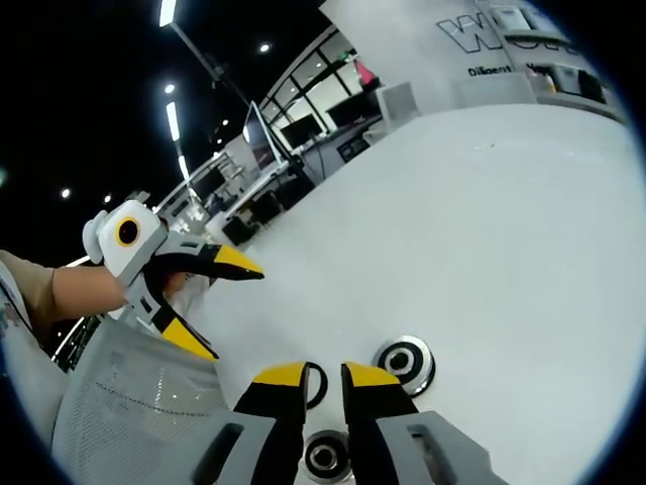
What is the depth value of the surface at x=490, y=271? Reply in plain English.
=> Its depth is about 14.5 centimetres.
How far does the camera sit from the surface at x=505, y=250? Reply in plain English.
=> Looks like 14.8 centimetres.
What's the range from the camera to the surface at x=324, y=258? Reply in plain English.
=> The surface at x=324, y=258 sits about 30.6 centimetres away.
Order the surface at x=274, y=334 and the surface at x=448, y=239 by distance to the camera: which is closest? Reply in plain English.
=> The surface at x=448, y=239 is closer.
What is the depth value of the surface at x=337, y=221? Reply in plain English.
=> Roughly 37.5 centimetres from the viewpoint.
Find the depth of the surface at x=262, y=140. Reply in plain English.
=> The camera is 61.9 centimetres from the surface at x=262, y=140.
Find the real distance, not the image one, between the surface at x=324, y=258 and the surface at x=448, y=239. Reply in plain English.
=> Close to 17.1 centimetres.
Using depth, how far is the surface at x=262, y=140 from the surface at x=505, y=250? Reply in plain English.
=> Estimated: 71.5 centimetres.
